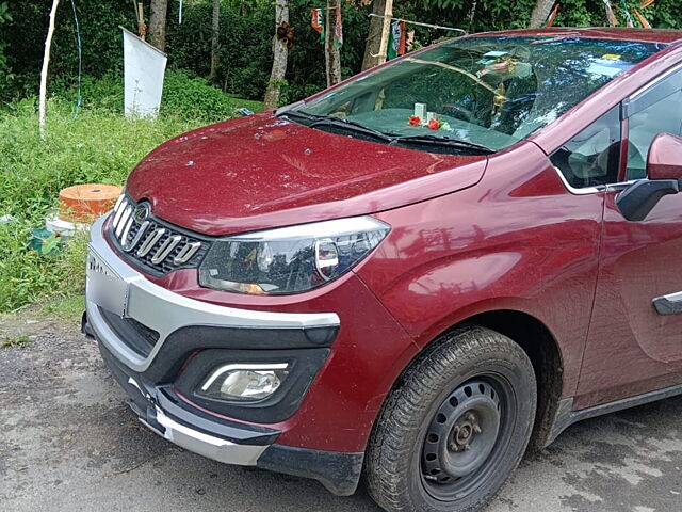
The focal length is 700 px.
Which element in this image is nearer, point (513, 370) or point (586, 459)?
point (513, 370)

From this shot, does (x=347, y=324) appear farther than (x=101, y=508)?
No

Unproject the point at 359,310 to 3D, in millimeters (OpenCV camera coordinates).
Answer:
(56, 164, 2096)

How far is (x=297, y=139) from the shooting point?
2914 millimetres

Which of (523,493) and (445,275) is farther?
(523,493)

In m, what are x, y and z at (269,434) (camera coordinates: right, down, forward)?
(-0.22, 0.54, 2.12)

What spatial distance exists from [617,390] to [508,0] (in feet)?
27.0

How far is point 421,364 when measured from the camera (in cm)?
229

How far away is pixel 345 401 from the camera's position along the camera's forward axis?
7.01ft

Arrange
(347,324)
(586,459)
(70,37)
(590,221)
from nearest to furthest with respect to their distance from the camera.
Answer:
(347,324)
(590,221)
(586,459)
(70,37)

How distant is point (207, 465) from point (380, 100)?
1.85 meters

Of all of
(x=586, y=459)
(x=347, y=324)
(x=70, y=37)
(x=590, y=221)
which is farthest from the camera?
(x=70, y=37)

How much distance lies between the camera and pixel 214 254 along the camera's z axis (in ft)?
7.10

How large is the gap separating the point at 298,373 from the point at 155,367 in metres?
0.49

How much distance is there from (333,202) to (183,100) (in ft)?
27.6

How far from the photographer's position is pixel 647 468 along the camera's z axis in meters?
3.02

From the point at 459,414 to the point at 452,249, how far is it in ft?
2.02

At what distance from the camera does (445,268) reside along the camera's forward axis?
2.21m

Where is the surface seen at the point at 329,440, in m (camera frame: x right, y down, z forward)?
(-0.03, 0.57, 2.17)

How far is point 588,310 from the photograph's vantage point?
2.56 meters

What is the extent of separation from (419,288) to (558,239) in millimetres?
594

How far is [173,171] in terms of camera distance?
2.66 metres

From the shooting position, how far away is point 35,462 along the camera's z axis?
2793mm
